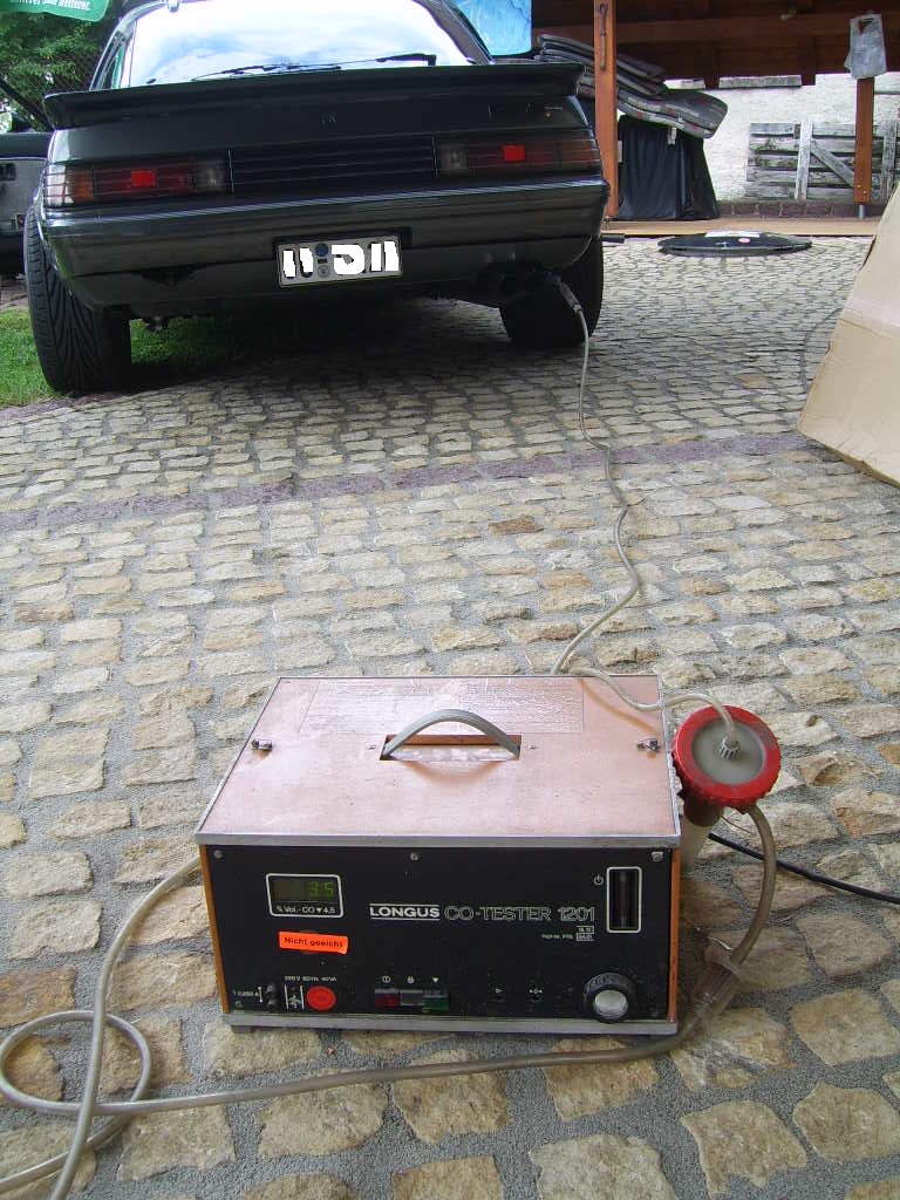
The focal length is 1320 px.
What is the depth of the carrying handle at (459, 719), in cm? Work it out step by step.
Endpoints: (384, 742), (519, 739)
Physical size ≈ 12.2 cm
Size in pixels = √((519 − 384)² + (742 − 739)²) = 135 px
Depth = focal length × physical size ÷ size in pixels = 1320 × 12.2 ÷ 135 = 119.3 cm
